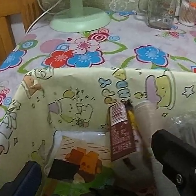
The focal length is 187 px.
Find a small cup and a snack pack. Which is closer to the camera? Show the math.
Small cup: at (189, 12), depth ≈ 47.5 cm
Snack pack: at (120, 134), depth ≈ 14.6 cm
Depths: 14.6 < 47.5
Closer to the camera: snack pack
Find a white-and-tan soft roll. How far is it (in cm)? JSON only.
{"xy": [147, 118], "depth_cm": 13.4}
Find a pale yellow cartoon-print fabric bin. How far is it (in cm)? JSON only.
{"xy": [75, 94], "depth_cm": 18.2}
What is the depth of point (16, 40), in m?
0.64
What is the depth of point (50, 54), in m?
0.37
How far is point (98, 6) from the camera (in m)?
0.56
